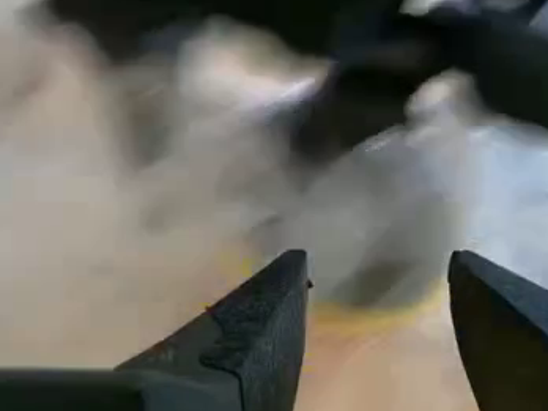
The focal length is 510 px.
1. What's the camera depth reading for the spot at pixel <111, 38>?
6.2 inches
2. The spot at pixel <248, 361> is how far from the camera?
2.5 inches
3. Could you work out the distance between the spot at pixel <498, 109> and the spot at pixel <111, 38>?
4.7 inches
4. Could you estimate how far the spot at pixel <139, 337> is from the camera?
9.6 inches
5. Verify: the spot at pixel <498, 109> has smaller depth from the camera than the spot at pixel <117, 299>. (yes/no)
Yes
6. Depth to the spot at pixel <68, 189>, please.
10.8 inches
7. How much distance lies between the spot at pixel <248, 361> and the spot at pixel <117, 299>, point to point?
7.9 inches
